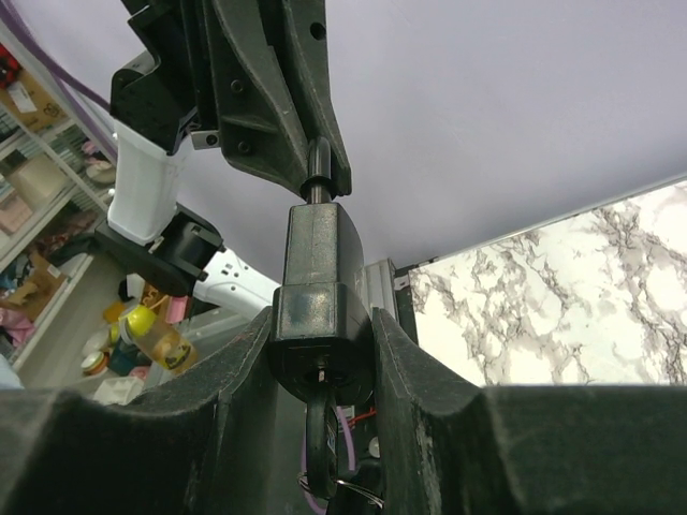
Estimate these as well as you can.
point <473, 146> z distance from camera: 69.3 cm.
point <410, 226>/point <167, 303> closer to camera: Point <410, 226>.
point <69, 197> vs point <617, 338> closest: Point <617, 338>.
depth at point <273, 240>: 81.3 cm.
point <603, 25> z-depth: 57.8 cm.
